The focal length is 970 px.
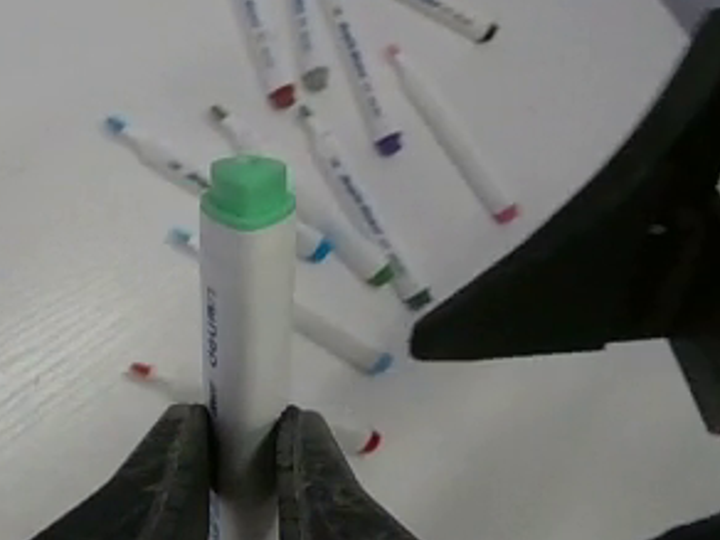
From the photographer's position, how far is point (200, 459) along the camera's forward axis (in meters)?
0.118

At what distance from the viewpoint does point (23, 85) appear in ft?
1.273

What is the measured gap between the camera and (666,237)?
270 mm

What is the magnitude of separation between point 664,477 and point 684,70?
31.5 cm

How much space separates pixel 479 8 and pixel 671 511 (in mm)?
300

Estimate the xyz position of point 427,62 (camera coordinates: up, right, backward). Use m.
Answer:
(0.111, 0.036, -0.532)

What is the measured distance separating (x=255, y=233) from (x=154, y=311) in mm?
266

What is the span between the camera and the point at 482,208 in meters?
0.512

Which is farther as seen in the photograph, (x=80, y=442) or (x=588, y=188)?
(x=80, y=442)

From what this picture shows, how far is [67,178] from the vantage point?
383mm

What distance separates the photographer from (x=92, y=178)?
1.278 feet

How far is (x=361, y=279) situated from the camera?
1.473ft

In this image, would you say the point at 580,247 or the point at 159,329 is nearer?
the point at 580,247

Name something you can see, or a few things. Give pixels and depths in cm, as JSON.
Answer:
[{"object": "green cap", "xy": [250, 196], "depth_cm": 12.6}, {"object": "white pen", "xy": [240, 353], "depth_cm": 13.2}]

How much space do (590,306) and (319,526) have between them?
0.668 ft

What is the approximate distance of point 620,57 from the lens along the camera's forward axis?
63.8 centimetres

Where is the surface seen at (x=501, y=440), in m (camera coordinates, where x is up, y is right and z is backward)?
(-0.081, 0.066, -0.459)

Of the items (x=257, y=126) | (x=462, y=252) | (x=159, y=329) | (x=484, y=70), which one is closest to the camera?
(x=159, y=329)
